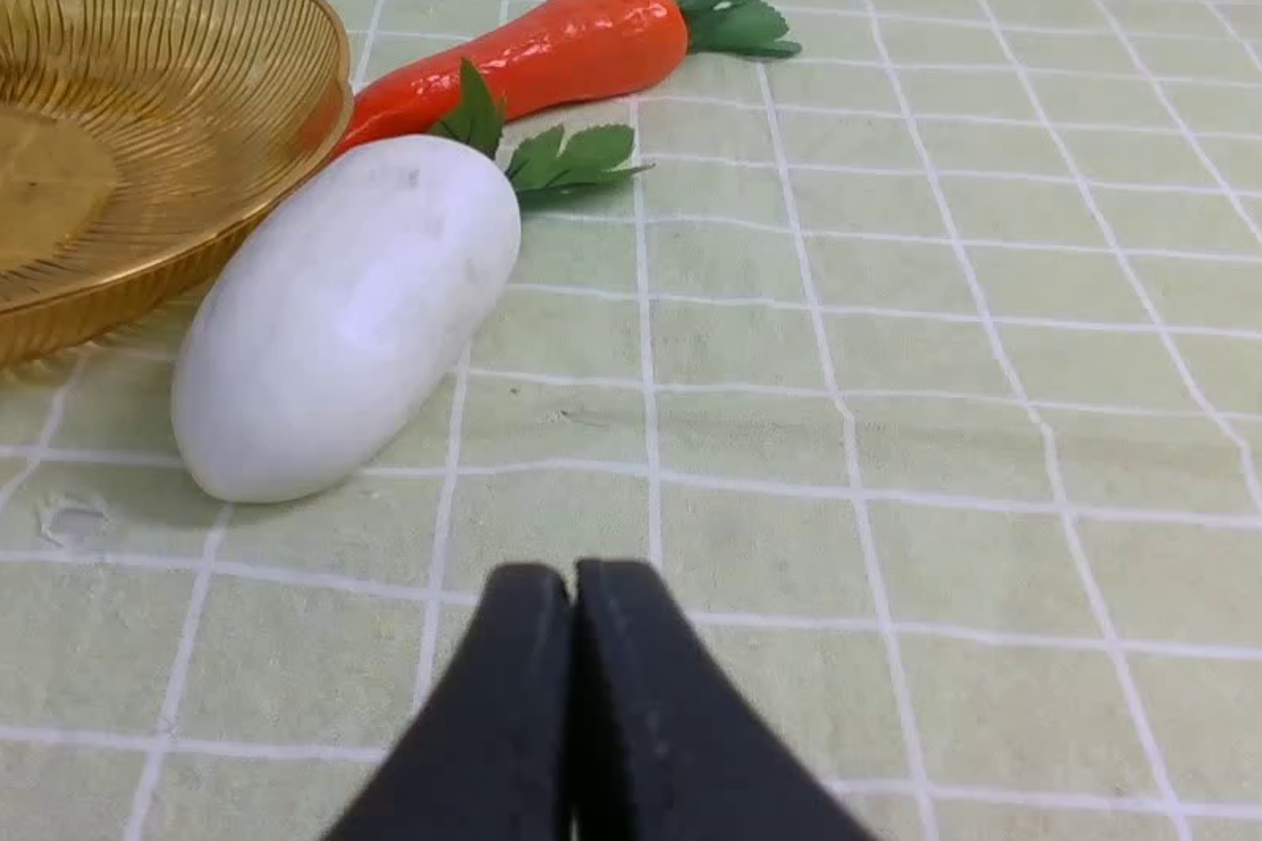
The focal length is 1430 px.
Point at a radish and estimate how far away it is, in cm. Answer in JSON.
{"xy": [358, 284], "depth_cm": 32.7}
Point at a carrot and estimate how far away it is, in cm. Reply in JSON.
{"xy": [618, 27], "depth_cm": 48.8}
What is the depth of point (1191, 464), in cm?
36.3
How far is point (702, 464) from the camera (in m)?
0.35
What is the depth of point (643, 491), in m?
0.34
